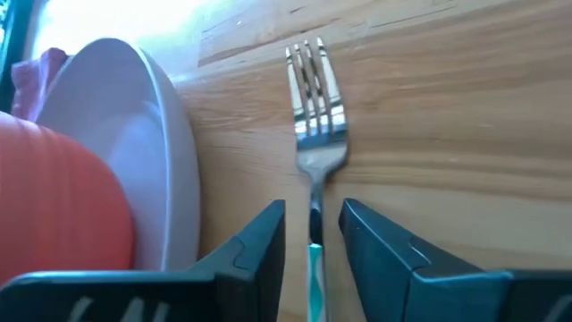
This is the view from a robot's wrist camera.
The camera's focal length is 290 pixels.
Compute the displacement from the fingertips to the silver fork at (x=313, y=99) in the end-effector frame. Answer in a sentence.
Answer:
For the jaws to reach the silver fork at (x=313, y=99), they need to travel 0.001 m left, 0.036 m up and 0.031 m forward.
